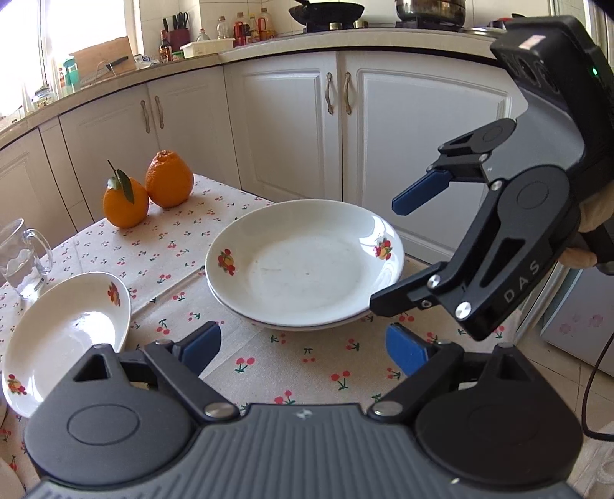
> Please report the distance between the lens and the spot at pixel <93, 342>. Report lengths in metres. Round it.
0.22 m.
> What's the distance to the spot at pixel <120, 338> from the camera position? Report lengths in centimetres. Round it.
22 cm.
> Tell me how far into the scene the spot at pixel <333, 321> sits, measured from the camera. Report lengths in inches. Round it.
7 in.
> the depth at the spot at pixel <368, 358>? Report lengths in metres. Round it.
0.21 m.
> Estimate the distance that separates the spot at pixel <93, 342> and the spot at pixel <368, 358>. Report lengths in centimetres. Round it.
26 cm.
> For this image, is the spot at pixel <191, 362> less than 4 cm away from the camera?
No.
